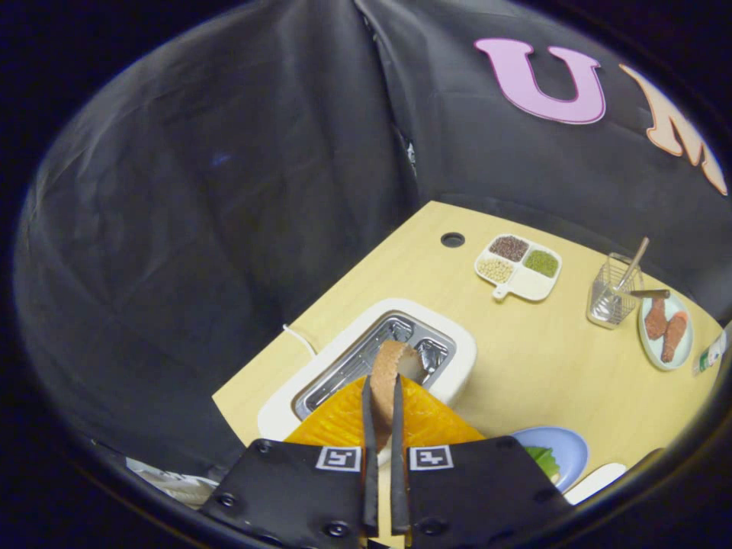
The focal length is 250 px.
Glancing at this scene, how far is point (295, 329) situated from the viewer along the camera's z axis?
0.453 m

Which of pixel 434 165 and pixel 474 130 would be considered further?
pixel 434 165

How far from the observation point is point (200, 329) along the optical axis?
0.502 meters

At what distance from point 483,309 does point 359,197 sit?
1.583ft

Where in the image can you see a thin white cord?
(301, 338)

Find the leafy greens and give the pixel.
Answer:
(544, 459)

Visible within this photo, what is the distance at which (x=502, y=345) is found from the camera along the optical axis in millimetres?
323

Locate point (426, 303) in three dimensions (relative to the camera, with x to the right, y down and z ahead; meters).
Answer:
(0.104, 0.058, 0.420)

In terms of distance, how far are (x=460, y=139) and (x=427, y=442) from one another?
69.5 centimetres

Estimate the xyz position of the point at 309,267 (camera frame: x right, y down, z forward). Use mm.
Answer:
(-152, -23, 667)

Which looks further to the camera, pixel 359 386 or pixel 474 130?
pixel 474 130

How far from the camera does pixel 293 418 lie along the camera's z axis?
0.552 feet

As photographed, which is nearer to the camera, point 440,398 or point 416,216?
point 440,398

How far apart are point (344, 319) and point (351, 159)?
0.468m

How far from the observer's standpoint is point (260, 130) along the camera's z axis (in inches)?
16.63

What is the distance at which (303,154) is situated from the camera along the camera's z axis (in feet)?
1.708

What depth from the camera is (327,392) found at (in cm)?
19.1

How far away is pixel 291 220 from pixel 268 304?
0.252 meters

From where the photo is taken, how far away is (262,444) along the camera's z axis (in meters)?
0.062
